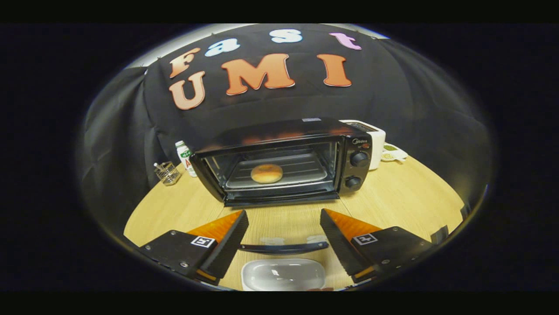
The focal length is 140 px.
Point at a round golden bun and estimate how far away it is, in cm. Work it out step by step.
Location: (266, 173)
Opposite edges: (250, 174), (282, 174)
Apparent span = 282 - 250 = 32 px
Physical span ≈ 7.8 cm
Depth = focal length × physical span / apparent span = 140 × 7.8 / 32 = 34.1 cm
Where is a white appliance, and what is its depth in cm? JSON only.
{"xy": [376, 139], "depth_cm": 35.2}
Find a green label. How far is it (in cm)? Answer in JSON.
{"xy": [185, 155], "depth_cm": 51.4}
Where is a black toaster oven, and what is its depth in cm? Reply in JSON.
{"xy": [349, 144], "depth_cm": 23.6}
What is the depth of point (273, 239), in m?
0.250
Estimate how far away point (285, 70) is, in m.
0.630
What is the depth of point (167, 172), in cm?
51.3
